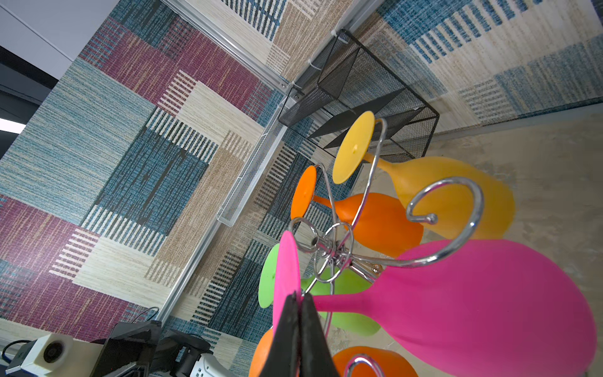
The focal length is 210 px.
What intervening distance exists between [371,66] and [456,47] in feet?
0.586

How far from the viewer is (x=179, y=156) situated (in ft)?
2.277

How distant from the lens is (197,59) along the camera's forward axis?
70.4cm

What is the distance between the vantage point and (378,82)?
56.8 cm

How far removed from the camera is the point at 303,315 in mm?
78

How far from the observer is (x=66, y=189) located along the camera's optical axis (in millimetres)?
597

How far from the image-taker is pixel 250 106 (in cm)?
76.9

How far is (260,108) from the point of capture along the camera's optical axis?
2.565 ft

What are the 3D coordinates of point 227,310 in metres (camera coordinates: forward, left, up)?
(0.765, 0.256, -0.420)

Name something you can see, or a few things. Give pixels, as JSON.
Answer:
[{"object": "chrome wine glass rack", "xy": [336, 248]}]

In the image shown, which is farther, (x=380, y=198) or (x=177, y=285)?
(x=177, y=285)

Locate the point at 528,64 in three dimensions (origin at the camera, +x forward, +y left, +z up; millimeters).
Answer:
(365, -397, 195)

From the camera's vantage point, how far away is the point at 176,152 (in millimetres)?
691

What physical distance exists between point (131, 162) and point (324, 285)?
2.237 feet

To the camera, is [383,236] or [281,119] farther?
[281,119]

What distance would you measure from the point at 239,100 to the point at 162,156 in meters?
0.307

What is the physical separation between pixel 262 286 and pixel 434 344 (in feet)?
0.721

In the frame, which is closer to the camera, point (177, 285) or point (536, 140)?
point (536, 140)
